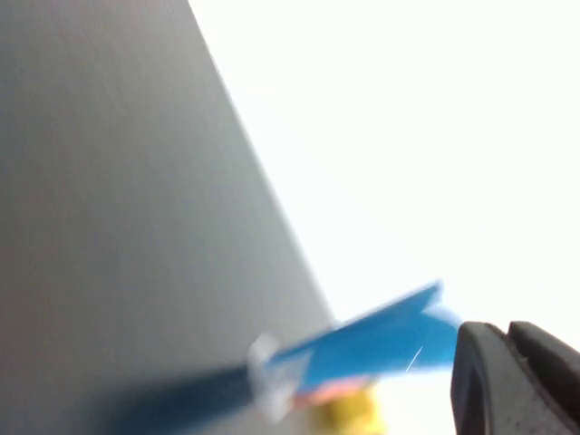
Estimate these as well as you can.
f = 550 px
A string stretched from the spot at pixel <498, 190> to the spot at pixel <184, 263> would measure 51.9 centimetres.
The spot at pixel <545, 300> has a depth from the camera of 75.2 centimetres.
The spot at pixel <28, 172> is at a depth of 18.7 centimetres.
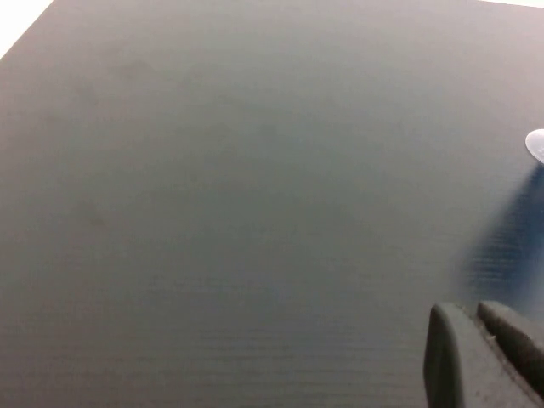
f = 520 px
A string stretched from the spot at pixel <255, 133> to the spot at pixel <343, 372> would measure 15.4 centimetres.
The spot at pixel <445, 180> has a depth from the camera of 27.0 centimetres.
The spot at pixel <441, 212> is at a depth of 24.8 centimetres.
